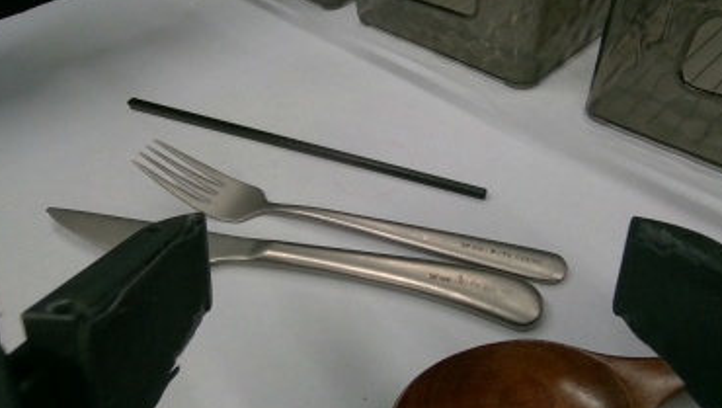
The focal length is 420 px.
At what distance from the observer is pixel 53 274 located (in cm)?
19.7

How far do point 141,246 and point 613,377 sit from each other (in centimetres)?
12.3

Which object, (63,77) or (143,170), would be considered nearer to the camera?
(143,170)

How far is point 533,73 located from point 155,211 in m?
0.206

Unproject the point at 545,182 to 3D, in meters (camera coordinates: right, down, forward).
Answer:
(0.079, -0.009, 0.180)

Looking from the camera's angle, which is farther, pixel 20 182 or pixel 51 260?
pixel 20 182

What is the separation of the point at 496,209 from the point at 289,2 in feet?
0.899

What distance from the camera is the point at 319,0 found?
337 millimetres

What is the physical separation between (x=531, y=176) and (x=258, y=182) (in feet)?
0.424

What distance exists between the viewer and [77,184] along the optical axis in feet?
0.785

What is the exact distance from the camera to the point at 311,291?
0.166m

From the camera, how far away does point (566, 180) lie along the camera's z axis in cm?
17.8

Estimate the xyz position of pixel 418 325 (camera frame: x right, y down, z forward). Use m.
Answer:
(0.020, 0.042, 0.149)

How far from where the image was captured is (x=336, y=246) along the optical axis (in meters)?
0.177

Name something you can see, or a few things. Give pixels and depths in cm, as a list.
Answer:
- fork (346, 219): 18.3 cm
- knife (346, 264): 16.6 cm
- spoon bowl (521, 391): 12.5 cm

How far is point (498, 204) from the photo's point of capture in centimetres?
17.7

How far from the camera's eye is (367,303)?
158mm

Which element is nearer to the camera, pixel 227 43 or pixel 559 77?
pixel 559 77
